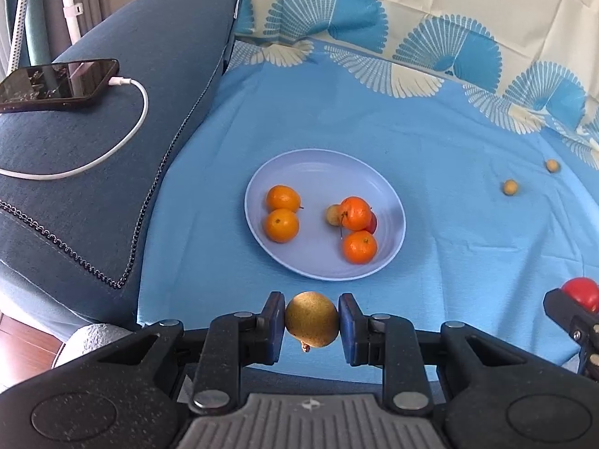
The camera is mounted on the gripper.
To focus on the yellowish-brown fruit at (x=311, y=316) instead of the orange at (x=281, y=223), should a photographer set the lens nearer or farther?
nearer
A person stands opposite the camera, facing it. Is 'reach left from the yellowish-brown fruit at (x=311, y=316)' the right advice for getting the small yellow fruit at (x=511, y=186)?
yes
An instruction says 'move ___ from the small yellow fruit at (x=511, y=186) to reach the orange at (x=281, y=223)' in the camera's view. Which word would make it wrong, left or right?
right
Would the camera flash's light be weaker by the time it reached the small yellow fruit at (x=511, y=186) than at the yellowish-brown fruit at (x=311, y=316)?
yes
